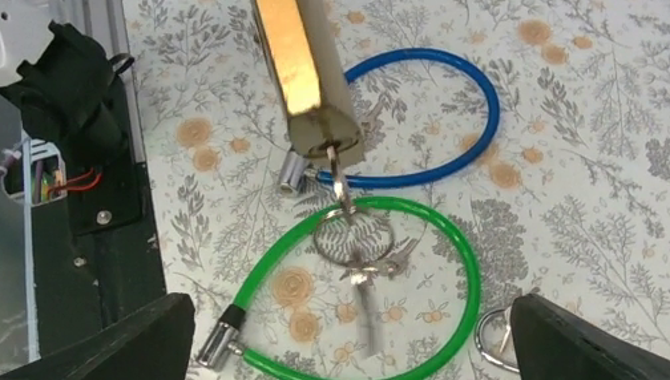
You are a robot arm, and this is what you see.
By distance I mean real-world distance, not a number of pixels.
Measure the straight-line distance from the spot at (210, 229) to the spot at (645, 360). -> About 0.508 metres, straight-line.
Estimate how far from the lens the spot at (223, 367) is. -> The depth is 0.497 metres.
How much more distant from the viewpoint is the spot at (33, 339) than the spot at (307, 109)? -> by 0.398 metres
Tell me how far into the scene the spot at (295, 199) sits, measured from the camera. -> 0.581 metres or so.
